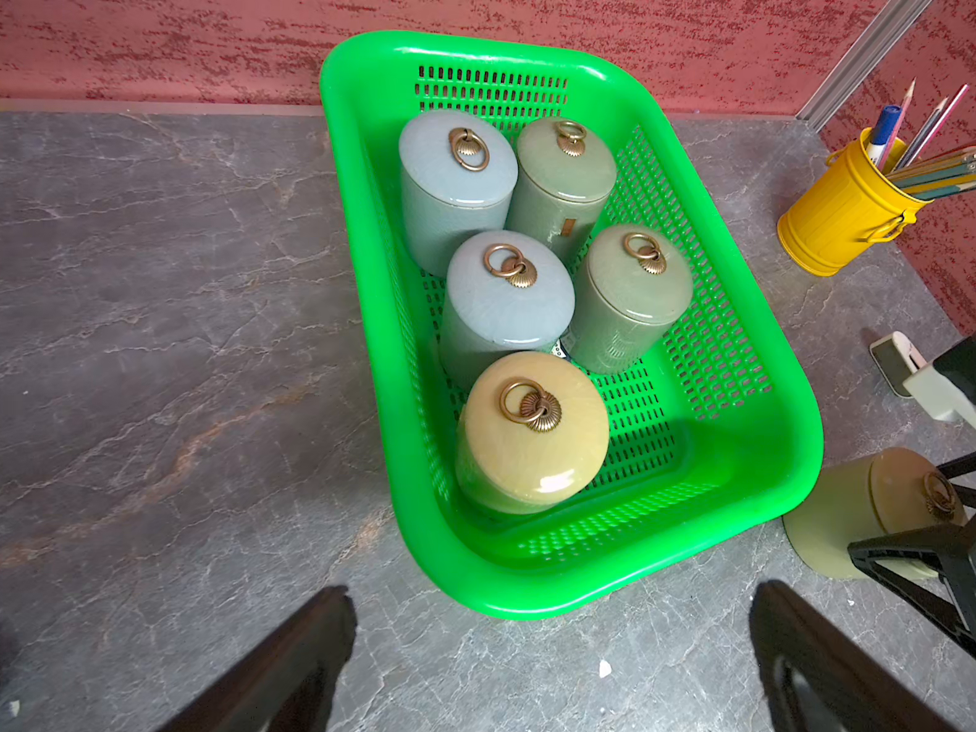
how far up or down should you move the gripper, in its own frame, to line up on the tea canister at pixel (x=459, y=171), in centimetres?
It's 7 cm up.

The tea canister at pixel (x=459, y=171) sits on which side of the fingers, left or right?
Looks like left.

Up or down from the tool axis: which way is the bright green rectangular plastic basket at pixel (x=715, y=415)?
Go down.

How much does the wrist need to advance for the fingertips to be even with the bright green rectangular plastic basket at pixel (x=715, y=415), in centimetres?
22 cm.

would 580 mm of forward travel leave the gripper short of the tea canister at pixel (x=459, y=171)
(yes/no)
no

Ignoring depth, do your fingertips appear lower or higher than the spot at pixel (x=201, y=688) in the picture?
In the picture, the fingertips appear higher than the spot at pixel (x=201, y=688).

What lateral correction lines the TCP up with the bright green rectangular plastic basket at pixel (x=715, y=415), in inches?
5 in right, approximately.

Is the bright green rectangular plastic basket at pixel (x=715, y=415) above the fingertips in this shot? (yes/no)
Yes.

